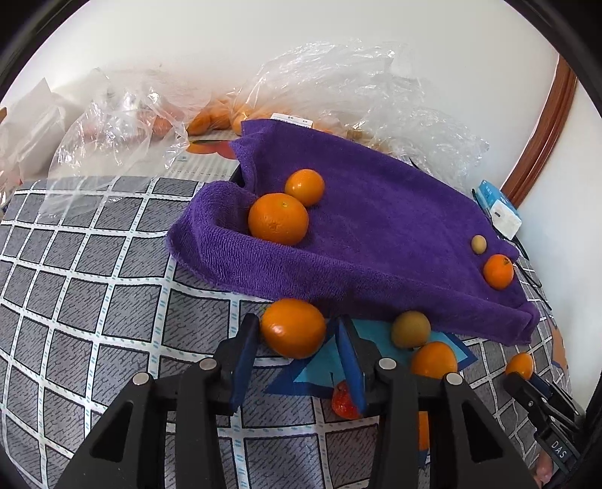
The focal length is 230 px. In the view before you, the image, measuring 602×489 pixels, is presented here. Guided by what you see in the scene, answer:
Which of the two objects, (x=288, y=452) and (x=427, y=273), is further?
(x=427, y=273)

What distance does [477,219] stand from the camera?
10.49 inches

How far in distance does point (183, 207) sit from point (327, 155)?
176 millimetres

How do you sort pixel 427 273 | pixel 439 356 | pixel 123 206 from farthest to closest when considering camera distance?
pixel 427 273, pixel 123 206, pixel 439 356

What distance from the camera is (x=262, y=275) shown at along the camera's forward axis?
0.124 m

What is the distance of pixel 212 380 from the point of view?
0.224 ft

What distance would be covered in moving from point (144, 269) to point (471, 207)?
0.401 metres

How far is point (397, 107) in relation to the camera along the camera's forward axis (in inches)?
11.56

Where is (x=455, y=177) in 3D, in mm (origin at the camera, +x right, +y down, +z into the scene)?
(303, -162, 348)

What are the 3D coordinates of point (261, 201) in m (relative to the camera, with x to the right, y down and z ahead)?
(-0.023, -0.039, 0.144)

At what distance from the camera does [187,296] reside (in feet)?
0.403

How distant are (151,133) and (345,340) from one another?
0.795 feet

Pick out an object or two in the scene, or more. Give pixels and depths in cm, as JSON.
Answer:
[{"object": "tiny tan fruit", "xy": [479, 245], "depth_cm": 23.1}, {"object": "loose orange", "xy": [294, 327], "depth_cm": 10.4}, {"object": "smaller orange", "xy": [305, 186], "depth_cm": 17.6}]

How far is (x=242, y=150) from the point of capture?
0.520ft

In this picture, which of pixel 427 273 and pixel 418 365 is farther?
pixel 427 273

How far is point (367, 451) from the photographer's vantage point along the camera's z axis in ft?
0.292

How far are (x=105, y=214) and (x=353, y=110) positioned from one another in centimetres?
35.3

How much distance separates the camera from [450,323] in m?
0.146
